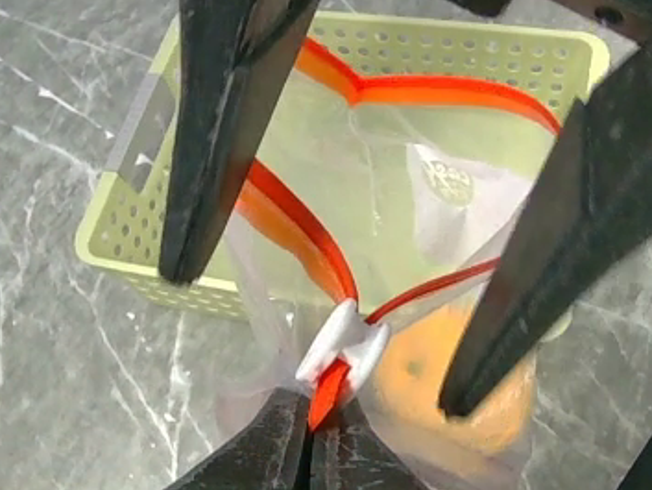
depth of the point at x=595, y=309:
45cm.
depth of the point at x=625, y=154:
10cm.
depth of the point at x=573, y=204:
11cm.
depth of the point at x=377, y=8:
61cm.
depth of the point at x=50, y=335:
52cm.
depth of the point at x=647, y=270:
46cm.
